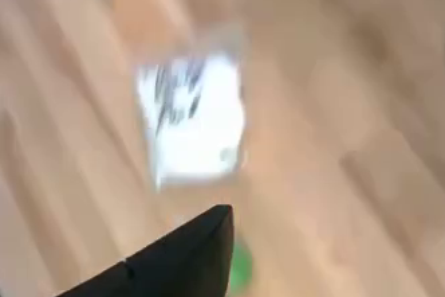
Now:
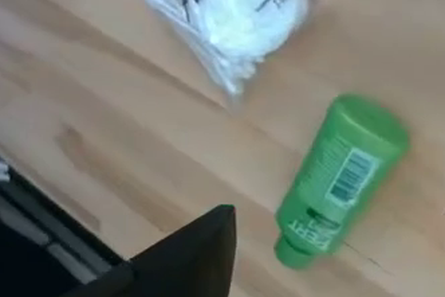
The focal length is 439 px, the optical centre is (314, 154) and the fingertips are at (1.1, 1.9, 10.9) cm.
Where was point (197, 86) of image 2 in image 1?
[133, 157]
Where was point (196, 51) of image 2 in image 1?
[148, 138]
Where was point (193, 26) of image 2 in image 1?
[158, 133]
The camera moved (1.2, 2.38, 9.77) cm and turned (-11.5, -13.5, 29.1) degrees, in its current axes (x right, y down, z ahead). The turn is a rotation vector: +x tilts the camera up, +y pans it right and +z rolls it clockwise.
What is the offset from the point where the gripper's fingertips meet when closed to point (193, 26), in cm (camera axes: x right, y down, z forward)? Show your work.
Same point in image 1: (158, 133)
Lens distortion: small
With the camera's turn undone = (158, 133) rotated by (11.5, 13.5, -29.1) degrees = (250, 101)
Disparity in y = 101 - 26 = 75 px
Pixels from centre = 101 - 154 = -53 px
Depth = (focal length × move down - pixels from centre × move ahead) / disparity = (439 × 2.38 - (-53) × 9.77) / 75 = (1044.82 - (-517.81)) / 75 = 1562.63 / 75 = 20.8 cm
Right of the camera = (x - centre x) × depth / focal length = (193 - 314) × 20.8 / 439 = -5.7 cm
Down from the camera = (y - centre y) × depth / focal length = (26 - 154) × 20.8 / 439 = -6.1 cm
Offset = (right, down, depth) - fingertips = (-5.7, -6.1, 20.8) - (1.1, 1.9, 10.9) = (-6.8, -8.0, 9.9) cm
If I closed now, would that point be between the fingertips? no
